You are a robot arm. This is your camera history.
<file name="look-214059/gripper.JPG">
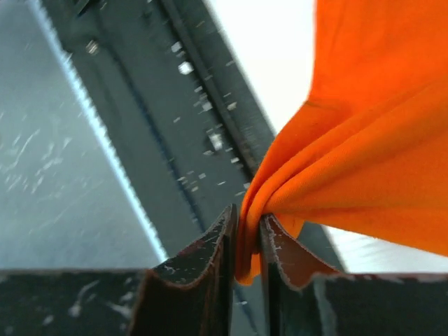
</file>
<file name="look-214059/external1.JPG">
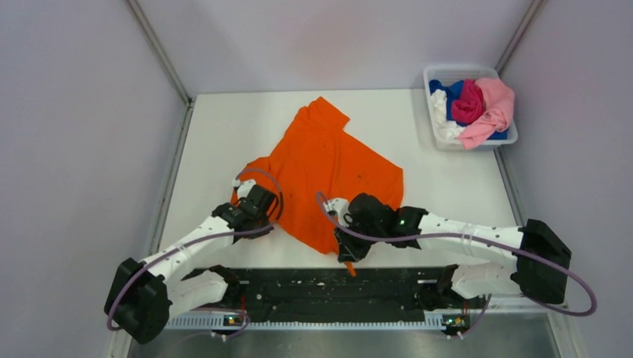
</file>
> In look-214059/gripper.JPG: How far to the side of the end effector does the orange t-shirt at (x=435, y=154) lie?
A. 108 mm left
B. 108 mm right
B.
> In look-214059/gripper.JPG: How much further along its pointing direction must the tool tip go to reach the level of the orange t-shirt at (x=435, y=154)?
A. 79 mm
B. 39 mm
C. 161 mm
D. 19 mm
B.
